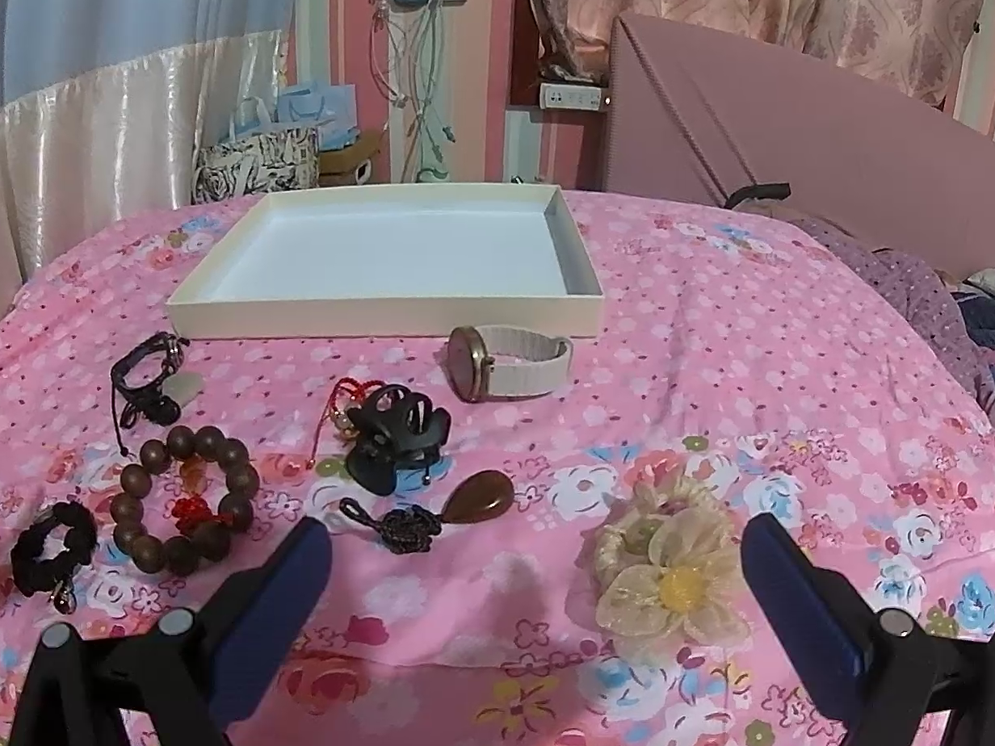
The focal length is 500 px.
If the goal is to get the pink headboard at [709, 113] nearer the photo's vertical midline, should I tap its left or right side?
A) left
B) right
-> B
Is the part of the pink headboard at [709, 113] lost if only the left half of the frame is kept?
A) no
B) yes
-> B
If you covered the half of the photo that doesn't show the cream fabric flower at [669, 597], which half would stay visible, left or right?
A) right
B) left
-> A
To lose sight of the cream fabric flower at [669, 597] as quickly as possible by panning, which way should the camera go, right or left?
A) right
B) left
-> B
